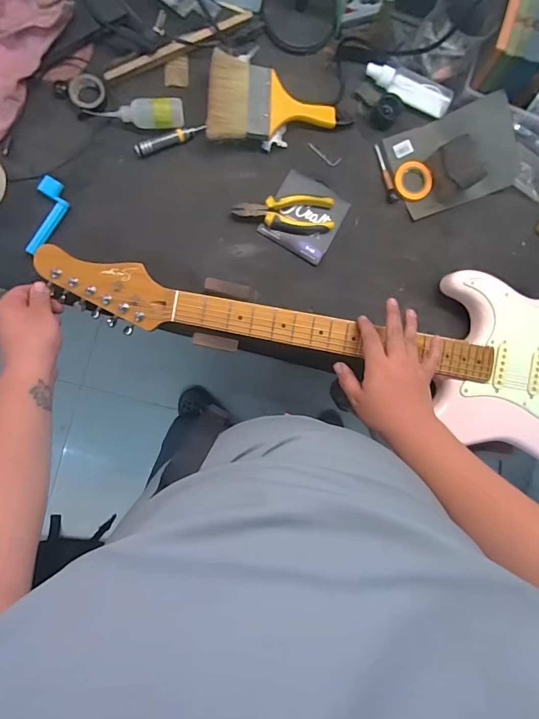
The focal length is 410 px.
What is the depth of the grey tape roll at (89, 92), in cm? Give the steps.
Edges: (67, 92), (106, 92)
Real size ~ 5.6 cm
Size in pixels = 106 - 67 = 39 px
Depth = focal length * real size / size in pixels = 410 * 5.6 / 39 = 58.9 cm
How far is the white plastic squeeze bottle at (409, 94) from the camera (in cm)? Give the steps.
Edges: (365, 67), (449, 107)
Real size ~ 14.5 cm
Size in pixels = sqrt((449 - 365)**2 + (107 - 67)**2) = 93 px
Depth = focal length * real size / size in pixels = 410 * 14.5 / 93 = 63.9 cm
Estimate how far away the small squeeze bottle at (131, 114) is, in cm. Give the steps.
Edges: (87, 113), (183, 113)
Real size ~ 13.8 cm
Size in pixels = 183 - 87 = 96 px
Depth = focal length * real size / size in pixels = 410 * 13.8 / 96 = 58.9 cm
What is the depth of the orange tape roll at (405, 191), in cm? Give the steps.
Edges: (412, 159), (412, 202)
Real size ~ 6.8 cm
Size in pixels = 202 - 159 = 43 px
Depth = focal length * real size / size in pixels = 410 * 6.8 / 43 = 64.8 cm
